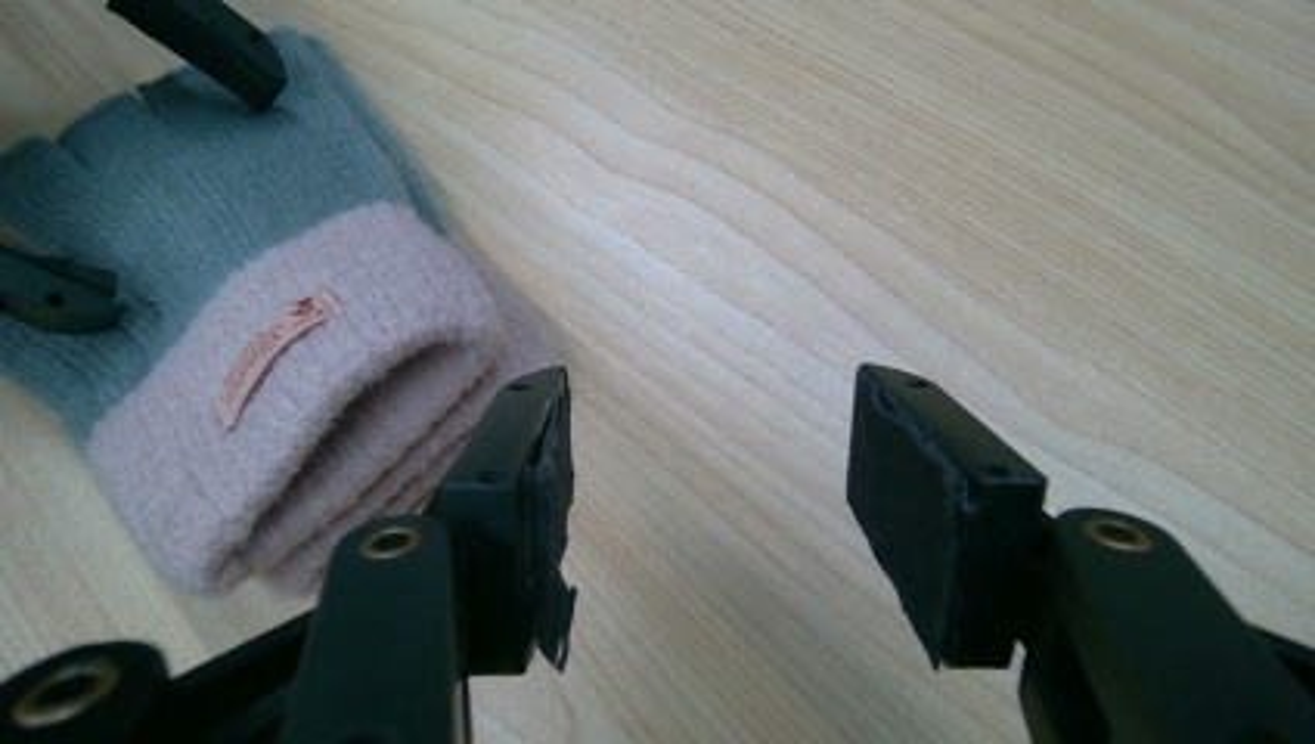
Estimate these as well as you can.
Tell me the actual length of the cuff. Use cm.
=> 8.1
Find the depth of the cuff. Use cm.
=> 12.1
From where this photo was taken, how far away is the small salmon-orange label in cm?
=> 12.9
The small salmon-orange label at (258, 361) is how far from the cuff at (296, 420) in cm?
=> 1.8
